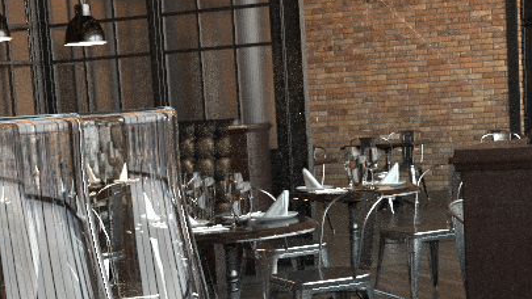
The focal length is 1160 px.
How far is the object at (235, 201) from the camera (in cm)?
537.0
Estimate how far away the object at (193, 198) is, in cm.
565.7
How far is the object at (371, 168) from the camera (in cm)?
698.5
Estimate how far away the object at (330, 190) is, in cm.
699.1
